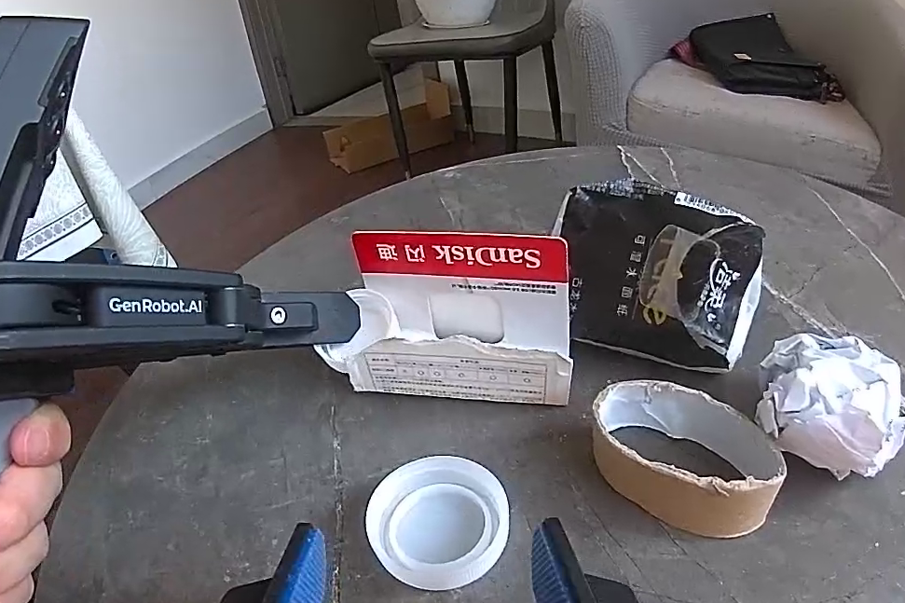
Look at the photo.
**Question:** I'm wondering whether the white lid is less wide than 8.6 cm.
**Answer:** yep

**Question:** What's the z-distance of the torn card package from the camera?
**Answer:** roughly 20.7 cm

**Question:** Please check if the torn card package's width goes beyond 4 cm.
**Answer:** yep

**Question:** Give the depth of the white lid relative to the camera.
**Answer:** roughly 16.4 cm

